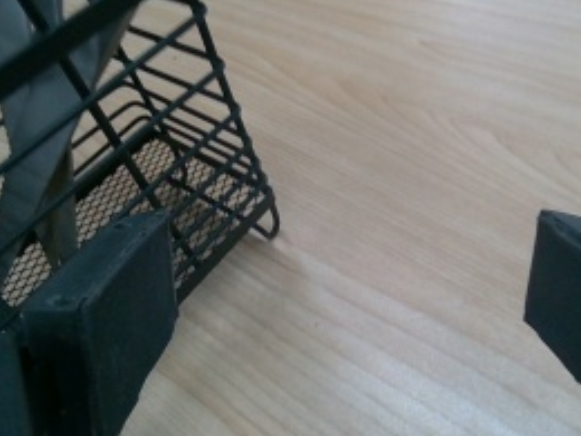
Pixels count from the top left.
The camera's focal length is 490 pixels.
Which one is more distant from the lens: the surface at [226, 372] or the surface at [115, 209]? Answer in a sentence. The surface at [115, 209] is the more distant one.
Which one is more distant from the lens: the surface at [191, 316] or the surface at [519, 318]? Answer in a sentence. The surface at [191, 316] is the more distant one.
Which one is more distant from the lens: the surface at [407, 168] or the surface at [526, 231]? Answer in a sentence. The surface at [407, 168] is the more distant one.
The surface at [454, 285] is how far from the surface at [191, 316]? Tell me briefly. roughly 10.9 cm
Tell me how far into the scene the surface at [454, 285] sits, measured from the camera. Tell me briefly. Maybe 19.2 cm.
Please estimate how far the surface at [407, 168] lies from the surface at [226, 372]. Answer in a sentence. The distance is about 12.4 cm.
